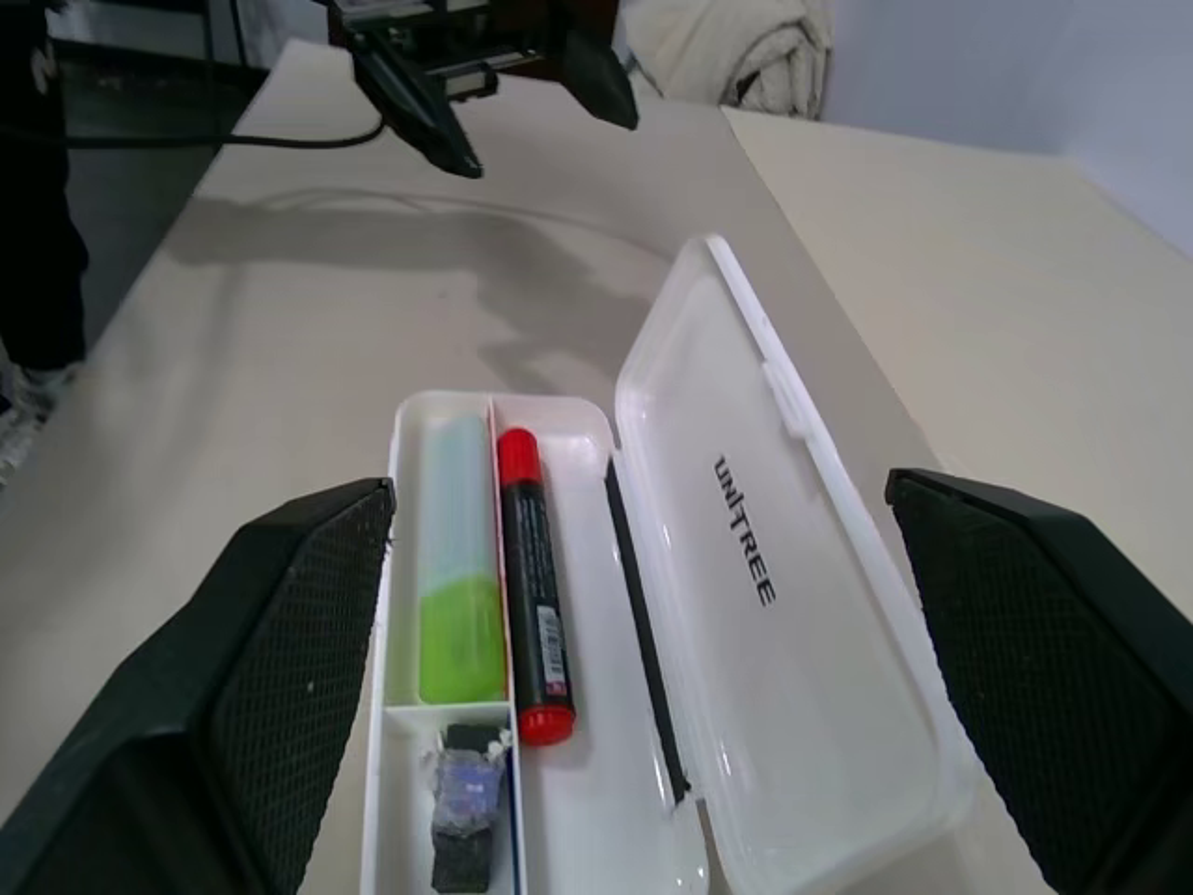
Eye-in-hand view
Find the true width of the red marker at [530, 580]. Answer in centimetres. 1.5 cm
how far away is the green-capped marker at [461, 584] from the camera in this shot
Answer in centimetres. 22.6 cm
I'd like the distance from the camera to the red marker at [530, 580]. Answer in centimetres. 23.3 cm
